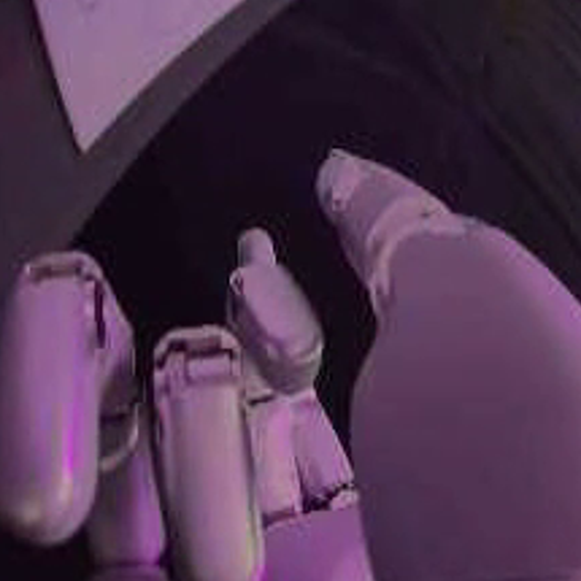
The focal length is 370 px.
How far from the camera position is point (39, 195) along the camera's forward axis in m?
0.20

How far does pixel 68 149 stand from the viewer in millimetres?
200

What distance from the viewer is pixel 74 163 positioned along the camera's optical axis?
214 millimetres

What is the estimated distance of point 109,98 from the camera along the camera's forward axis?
0.20 metres

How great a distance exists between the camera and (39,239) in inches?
8.54

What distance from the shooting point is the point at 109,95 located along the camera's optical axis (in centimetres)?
19.8

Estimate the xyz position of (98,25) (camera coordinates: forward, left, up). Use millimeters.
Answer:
(156, 101, 104)

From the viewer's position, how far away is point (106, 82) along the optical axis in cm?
18.9

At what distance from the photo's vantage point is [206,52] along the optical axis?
0.29 meters

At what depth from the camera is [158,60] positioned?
22.0 centimetres
